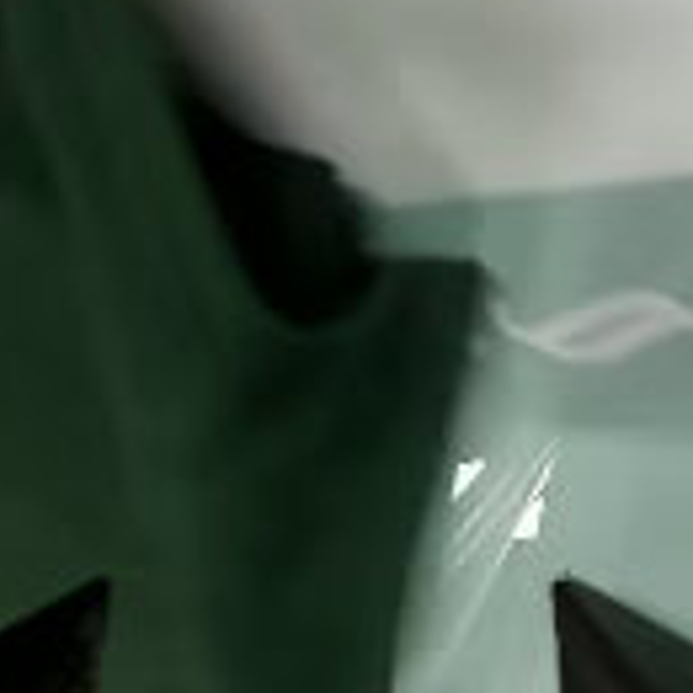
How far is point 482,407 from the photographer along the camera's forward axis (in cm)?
18.8

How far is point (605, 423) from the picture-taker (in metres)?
0.175

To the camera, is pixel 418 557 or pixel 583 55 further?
pixel 418 557

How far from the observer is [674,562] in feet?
0.589

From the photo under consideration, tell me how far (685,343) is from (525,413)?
0.030 m

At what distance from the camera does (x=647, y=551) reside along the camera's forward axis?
0.595 feet

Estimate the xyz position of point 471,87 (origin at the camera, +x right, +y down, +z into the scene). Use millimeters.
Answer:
(16, -34, 161)

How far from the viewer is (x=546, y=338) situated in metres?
0.173

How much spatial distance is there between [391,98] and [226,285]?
0.045 meters

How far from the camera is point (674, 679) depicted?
153 mm

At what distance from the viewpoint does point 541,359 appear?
176 mm

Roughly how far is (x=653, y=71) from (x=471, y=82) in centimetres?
2.4

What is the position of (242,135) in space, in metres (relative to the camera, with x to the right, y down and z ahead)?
(-0.016, -0.032, 0.186)

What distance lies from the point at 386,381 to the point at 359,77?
50 mm

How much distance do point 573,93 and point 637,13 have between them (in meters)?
0.013

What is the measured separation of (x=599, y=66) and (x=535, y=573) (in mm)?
85

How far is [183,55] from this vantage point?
0.606 ft

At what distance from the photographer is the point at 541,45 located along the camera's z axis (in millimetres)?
153

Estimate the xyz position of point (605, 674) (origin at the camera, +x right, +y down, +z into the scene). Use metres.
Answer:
(0.036, 0.046, 0.171)
